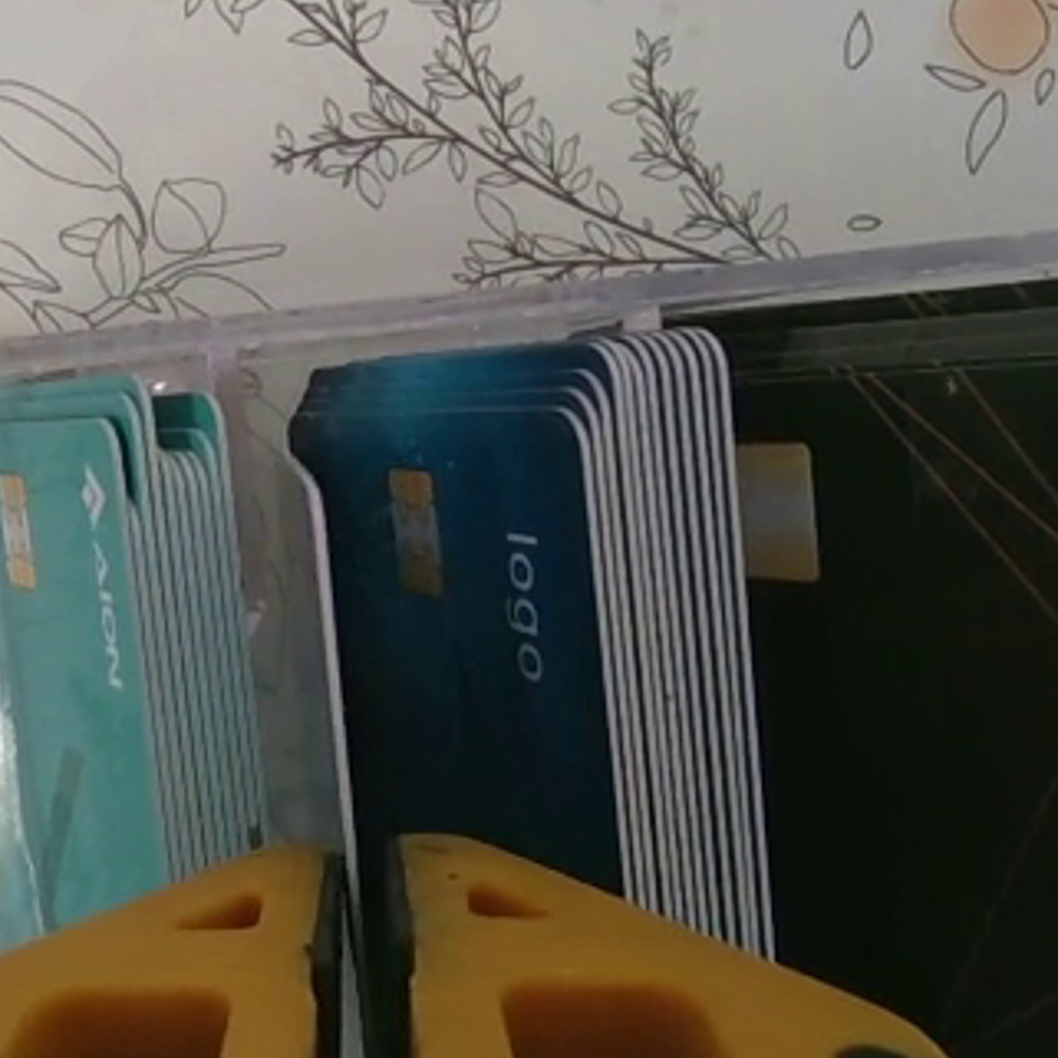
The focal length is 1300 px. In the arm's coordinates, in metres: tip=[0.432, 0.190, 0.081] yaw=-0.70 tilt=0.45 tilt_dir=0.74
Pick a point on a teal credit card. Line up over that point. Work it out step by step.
Teal credit card: at (34, 492)
Spot straight below the gripper: (354, 846)
Offset right in the picture ≈ -0.028 m
Offset up in the picture ≈ 0.029 m
Picture right, in the arm's axes = (cos(yaw), sin(yaw)) = (cos(-0.70), sin(-0.70)) = (0.765, -0.644)
Picture up, in the arm's axes = (-sin(yaw), cos(yaw)) = (0.644, 0.765)
Move = offset right × picture right + offset up × picture up = -0.028 × (0.765, -0.644) + 0.029 × (0.644, 0.765) = (-0.003, 0.040) m
Target = tip + move = (0.432, 0.190) + (-0.003, 0.040) = (0.429, 0.230) m
Distance to move = √((-0.003)² + 0.040²) = 0.040 m
Lined up before the move (within 0.02 m)? 0.040 ≥ 0.02, so no
